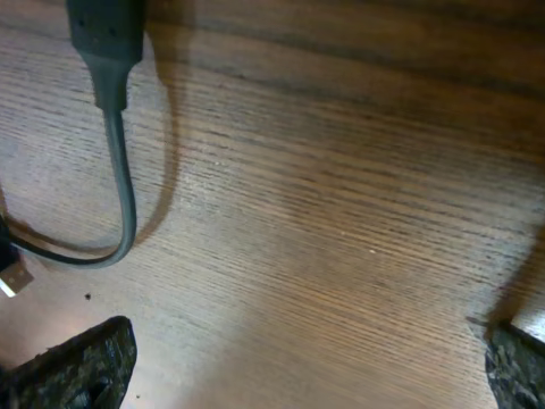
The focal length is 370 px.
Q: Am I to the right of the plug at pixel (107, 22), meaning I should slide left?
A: Yes
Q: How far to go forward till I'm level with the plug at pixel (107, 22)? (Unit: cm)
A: 1.2
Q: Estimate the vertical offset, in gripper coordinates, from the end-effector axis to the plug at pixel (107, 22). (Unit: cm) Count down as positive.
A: -7.4
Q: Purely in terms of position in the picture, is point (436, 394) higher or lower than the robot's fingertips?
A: Lower
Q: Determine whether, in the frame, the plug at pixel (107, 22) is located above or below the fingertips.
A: Above
